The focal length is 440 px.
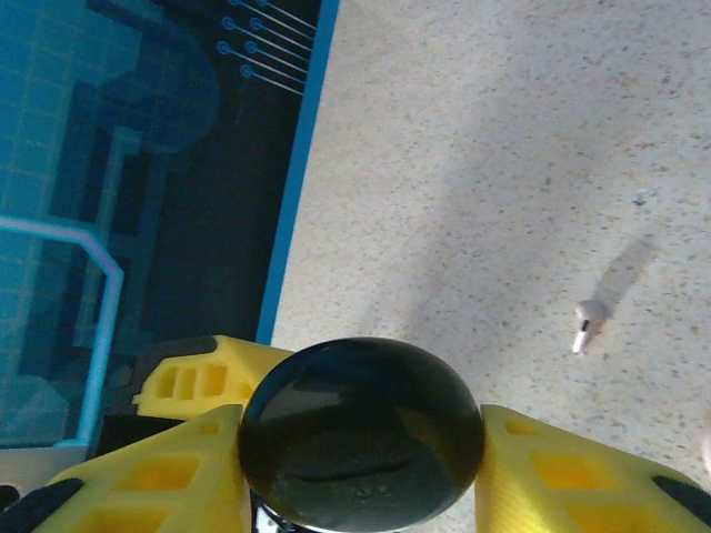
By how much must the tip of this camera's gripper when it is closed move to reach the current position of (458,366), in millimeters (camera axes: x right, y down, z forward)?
(78, 41, 250)

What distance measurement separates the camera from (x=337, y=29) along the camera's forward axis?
0.626m

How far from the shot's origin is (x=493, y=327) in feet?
1.056

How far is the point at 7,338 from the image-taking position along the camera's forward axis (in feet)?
1.737

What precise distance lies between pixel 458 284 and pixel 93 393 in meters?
0.520

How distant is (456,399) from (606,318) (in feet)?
0.724

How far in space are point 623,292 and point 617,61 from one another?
151mm

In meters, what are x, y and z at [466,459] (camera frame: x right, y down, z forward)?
(0.020, 0.035, 0.079)

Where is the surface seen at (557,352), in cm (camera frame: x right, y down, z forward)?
(12.9, 5.3, 27.9)

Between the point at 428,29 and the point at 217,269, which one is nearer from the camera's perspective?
the point at 428,29

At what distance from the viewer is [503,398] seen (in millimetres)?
305

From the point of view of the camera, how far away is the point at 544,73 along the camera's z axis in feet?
1.054

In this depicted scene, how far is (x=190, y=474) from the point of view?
6.8 centimetres

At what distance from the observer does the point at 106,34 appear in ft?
1.815

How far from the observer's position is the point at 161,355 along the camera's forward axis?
15.5 cm

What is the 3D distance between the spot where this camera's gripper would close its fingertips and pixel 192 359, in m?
0.078

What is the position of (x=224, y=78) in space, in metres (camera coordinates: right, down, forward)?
(-0.196, -0.286, 0.640)

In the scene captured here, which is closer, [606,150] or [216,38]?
[606,150]

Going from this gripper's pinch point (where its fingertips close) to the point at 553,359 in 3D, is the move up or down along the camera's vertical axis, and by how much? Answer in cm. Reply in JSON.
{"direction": "down", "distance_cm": 2.3}

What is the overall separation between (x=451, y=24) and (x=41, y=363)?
0.625m

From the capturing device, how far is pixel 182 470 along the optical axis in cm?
7.0

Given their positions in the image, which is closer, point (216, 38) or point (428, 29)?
point (428, 29)

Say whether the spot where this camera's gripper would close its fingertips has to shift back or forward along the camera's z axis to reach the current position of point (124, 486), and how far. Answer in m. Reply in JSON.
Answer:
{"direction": "back", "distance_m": 0.026}

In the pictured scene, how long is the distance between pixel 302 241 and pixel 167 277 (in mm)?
205

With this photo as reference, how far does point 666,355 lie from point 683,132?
124 mm

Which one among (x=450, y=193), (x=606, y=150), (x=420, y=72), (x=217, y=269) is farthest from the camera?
(x=217, y=269)

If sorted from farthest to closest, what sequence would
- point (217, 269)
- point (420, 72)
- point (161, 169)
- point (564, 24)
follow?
point (217, 269) → point (161, 169) → point (420, 72) → point (564, 24)
